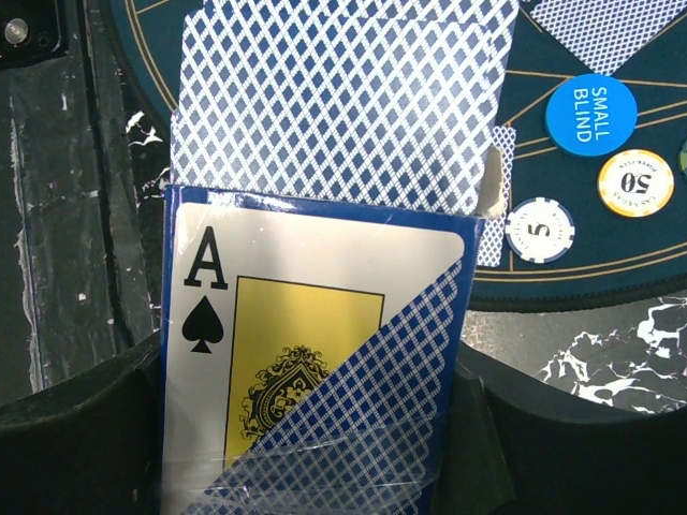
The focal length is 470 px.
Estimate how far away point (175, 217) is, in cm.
9.7
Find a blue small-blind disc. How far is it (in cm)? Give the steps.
Location: (593, 112)
Edge pixels: (592, 74), (592, 156)
Span in the image = 156 - 74 = 82 px
Actual span ≈ 4.9 cm
Depth = focal length * actual span / span in the image = 470 * 4.9 / 82 = 28.1 cm
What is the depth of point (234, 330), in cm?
10.0
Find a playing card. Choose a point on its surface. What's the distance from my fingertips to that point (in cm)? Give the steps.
Where the fingertips would meet: pixel (301, 322), depth ≈ 14.9 cm
Playing card: pixel (339, 107), depth ≈ 9.3 cm
Ahead = object depth - fingertip depth = 9.3 - 14.9 = -5.6 cm
Right of the fingertips ≈ 0.8 cm
Down from the fingertips ≈ -5.0 cm
Distance = sqrt(ahead^2 + right^2 + down^2) = sqrt((-5.6)^2 + 0.8^2 + (-5.0)^2) = 7.5 cm
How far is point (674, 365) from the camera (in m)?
0.27
